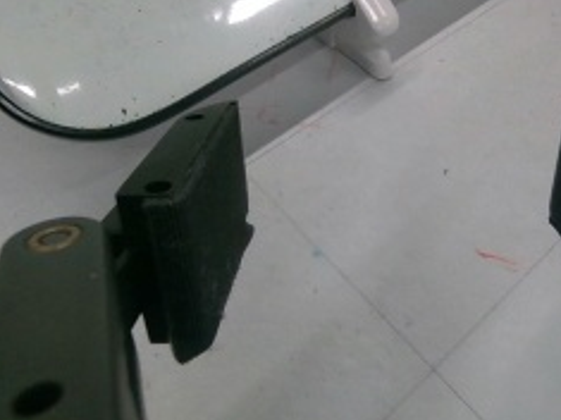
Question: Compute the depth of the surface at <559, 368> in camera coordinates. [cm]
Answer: roughly 13.9 cm

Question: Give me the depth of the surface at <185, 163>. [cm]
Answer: roughly 8.9 cm

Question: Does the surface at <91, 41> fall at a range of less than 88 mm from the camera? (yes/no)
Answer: no

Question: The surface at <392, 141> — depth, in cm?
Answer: roughly 18.8 cm

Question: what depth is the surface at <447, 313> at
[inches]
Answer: roughly 6.0 in

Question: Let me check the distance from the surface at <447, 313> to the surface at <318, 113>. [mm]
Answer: roughly 90 mm

